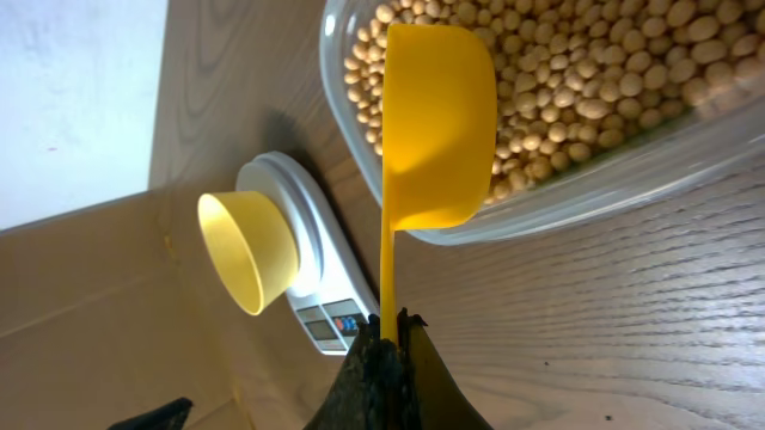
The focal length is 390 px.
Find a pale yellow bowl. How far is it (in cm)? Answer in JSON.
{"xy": [245, 227], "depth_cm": 31.0}
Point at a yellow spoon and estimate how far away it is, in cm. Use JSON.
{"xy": [439, 91], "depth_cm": 11.1}
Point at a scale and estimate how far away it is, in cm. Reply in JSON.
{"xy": [332, 302], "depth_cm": 36.8}
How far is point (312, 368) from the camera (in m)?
0.531
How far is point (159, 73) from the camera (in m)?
0.613
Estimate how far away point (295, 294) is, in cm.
38.6
